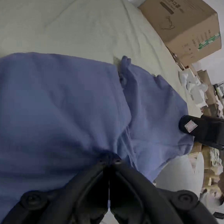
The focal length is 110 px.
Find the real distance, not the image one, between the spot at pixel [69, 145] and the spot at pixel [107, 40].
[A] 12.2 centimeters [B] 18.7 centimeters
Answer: B
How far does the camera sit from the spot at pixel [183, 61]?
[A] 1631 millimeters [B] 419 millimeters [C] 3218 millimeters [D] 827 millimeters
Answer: D
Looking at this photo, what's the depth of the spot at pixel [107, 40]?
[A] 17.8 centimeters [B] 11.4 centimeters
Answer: A
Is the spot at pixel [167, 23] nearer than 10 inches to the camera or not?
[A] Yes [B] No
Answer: B
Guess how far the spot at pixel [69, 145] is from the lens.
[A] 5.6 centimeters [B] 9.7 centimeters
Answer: B
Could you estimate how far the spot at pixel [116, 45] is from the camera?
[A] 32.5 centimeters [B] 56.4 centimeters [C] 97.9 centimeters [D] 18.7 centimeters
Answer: D
